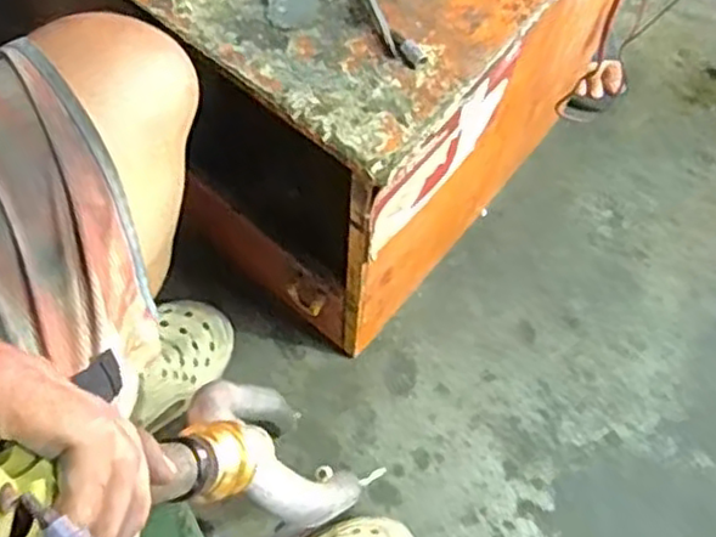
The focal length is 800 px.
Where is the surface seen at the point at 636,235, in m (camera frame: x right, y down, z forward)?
(0.354, -0.045, 1.032)

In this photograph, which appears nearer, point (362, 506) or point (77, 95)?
point (77, 95)

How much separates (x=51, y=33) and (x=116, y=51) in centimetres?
4.3

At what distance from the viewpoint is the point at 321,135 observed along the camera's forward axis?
0.533 metres

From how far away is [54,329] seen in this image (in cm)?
46.7

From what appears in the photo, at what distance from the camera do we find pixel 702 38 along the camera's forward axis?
3.748 feet

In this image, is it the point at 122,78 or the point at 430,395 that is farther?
the point at 430,395

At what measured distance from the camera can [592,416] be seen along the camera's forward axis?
949 mm

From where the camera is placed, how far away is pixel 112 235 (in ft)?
1.575

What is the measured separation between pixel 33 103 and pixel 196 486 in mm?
239

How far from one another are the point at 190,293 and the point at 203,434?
0.503m

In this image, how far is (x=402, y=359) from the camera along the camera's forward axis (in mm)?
964

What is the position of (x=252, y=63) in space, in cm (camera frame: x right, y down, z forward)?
(-7.5, -14.5, 54.9)

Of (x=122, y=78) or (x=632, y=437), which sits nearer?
(x=122, y=78)

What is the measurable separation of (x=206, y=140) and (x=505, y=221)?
15.46 inches

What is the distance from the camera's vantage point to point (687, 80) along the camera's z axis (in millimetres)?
1117

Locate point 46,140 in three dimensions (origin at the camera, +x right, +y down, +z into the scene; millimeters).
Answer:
(-182, -75, 453)

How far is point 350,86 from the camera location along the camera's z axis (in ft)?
1.780

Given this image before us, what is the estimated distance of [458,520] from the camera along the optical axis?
0.898 metres

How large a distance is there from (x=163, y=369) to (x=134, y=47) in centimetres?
47.6

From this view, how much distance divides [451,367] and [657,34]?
57.5 centimetres
